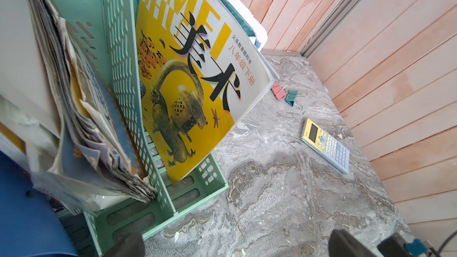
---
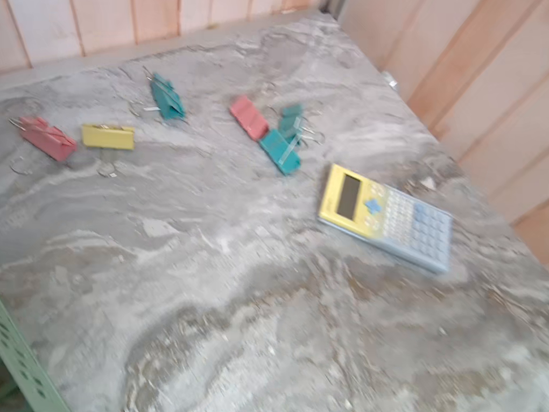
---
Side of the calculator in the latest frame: right.
